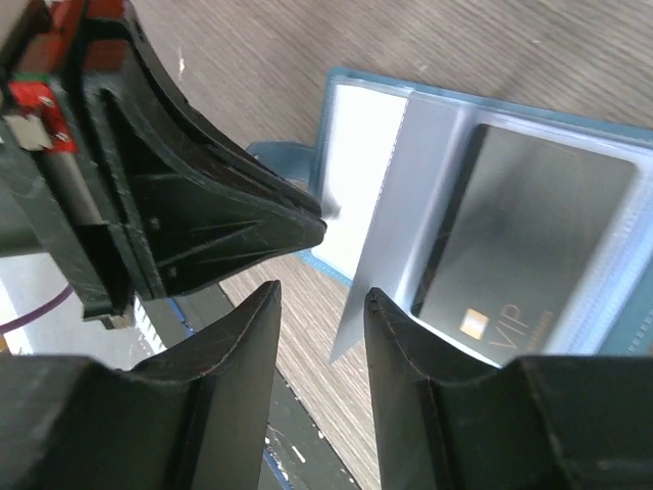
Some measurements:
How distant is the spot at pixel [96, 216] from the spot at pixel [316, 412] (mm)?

179 millimetres

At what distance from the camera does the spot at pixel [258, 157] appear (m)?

0.217 metres

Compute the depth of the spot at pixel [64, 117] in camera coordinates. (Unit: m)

0.100 metres

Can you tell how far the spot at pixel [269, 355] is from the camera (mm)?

123 millimetres

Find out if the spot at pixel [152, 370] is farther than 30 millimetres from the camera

yes

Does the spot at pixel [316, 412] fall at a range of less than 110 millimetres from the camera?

no

